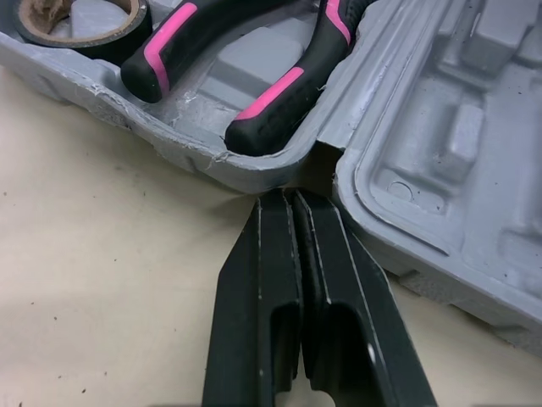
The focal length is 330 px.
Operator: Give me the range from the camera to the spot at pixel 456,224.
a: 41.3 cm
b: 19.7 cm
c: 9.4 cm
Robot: c
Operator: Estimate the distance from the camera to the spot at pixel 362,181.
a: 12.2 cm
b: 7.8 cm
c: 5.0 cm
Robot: b
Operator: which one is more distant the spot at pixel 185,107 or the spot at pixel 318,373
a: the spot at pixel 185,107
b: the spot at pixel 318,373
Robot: a
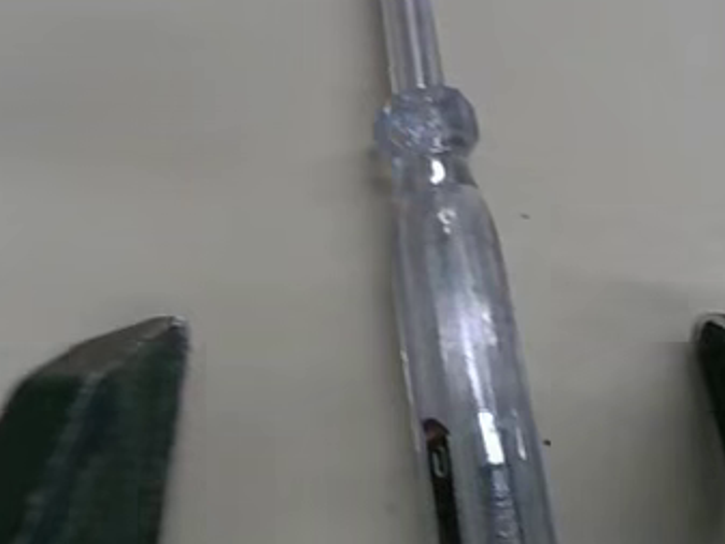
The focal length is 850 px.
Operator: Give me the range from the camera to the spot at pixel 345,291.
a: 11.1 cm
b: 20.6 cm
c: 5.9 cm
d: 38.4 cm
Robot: a
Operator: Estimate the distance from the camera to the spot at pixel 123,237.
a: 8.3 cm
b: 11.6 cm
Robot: b
